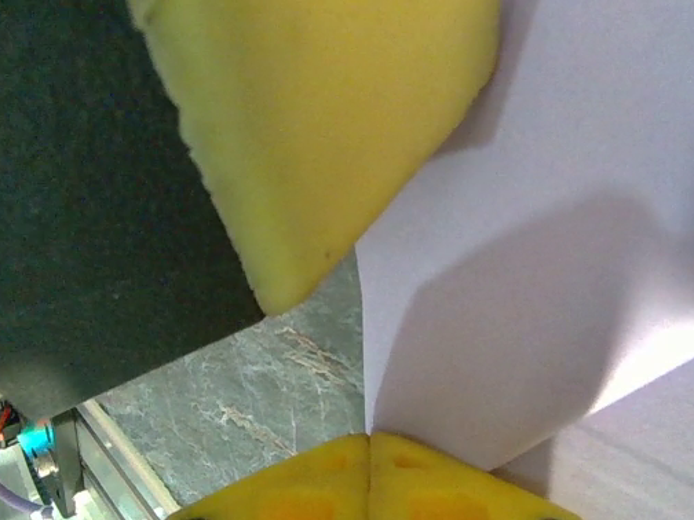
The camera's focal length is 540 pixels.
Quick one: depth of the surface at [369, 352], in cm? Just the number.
9.1

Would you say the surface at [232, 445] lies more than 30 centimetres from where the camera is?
No

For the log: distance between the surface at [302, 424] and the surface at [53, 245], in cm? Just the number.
7.6

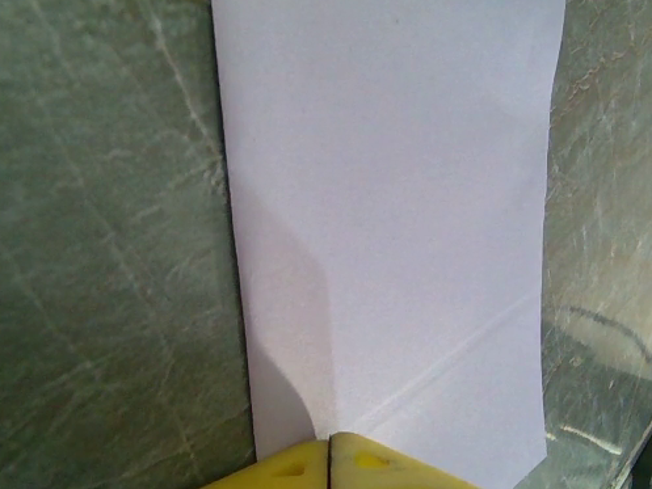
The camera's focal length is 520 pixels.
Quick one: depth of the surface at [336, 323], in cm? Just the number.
8.8

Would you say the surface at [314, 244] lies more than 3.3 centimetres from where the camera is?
Yes

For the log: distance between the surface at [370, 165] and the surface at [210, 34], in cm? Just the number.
3.5

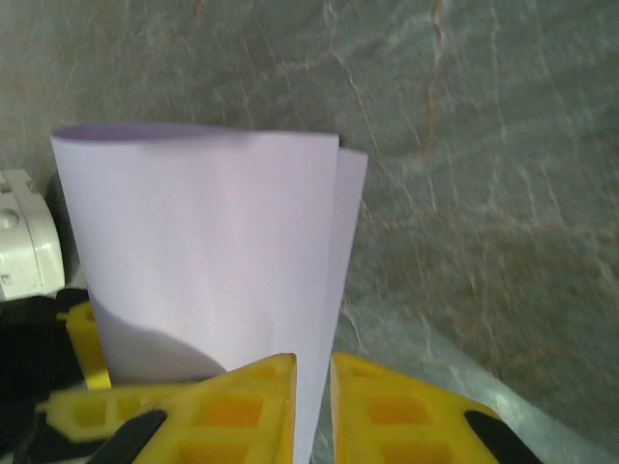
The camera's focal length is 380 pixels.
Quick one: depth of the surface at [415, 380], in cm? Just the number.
7.5

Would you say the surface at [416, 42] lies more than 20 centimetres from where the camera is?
No

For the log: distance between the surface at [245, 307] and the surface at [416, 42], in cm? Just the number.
9.5

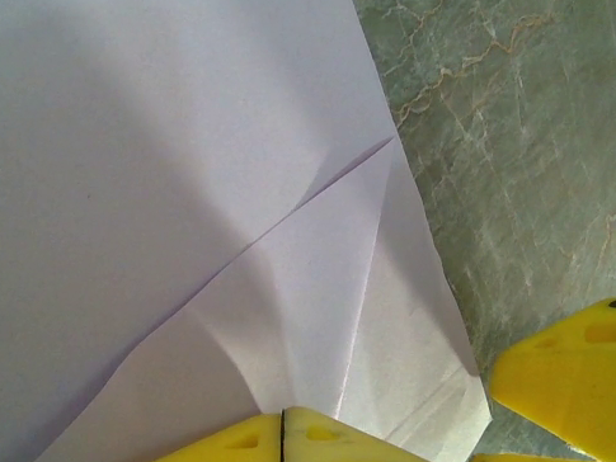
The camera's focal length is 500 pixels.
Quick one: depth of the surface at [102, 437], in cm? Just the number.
7.1

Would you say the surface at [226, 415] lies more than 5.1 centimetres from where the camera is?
Yes

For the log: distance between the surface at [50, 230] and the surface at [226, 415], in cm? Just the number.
4.3

